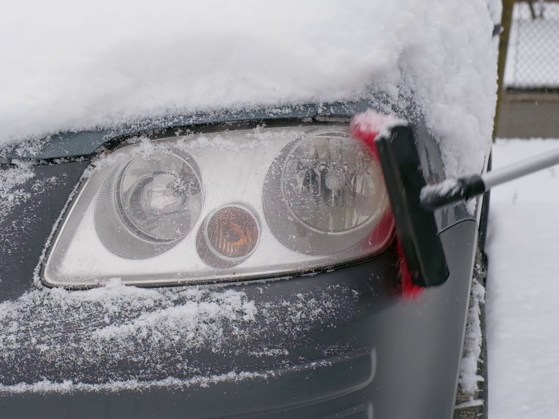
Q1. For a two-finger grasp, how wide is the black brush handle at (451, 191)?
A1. 0.1 ft.

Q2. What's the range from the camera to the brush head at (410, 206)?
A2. 4.3 ft.

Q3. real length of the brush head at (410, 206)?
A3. 0.7 ft.

